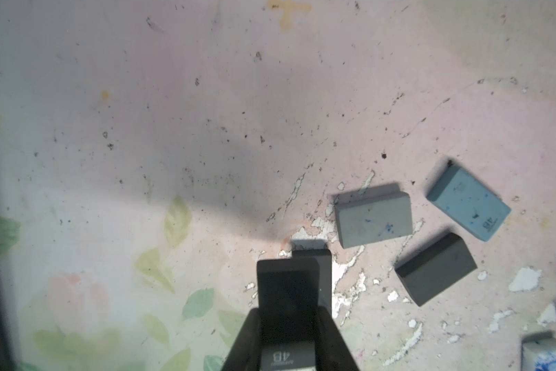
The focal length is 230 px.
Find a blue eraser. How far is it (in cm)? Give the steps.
Location: (457, 194)
Opposite edges: (439, 179), (499, 227)
Size in the image = √((499 - 439)² + (227 - 179)²) = 77 px
True size ≈ 4.6 cm
Distance = focal length × true size / size in the image = 230 × 4.6 / 77 = 13.7 cm
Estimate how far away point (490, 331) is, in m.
0.164
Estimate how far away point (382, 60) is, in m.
0.131
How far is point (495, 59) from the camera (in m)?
0.135
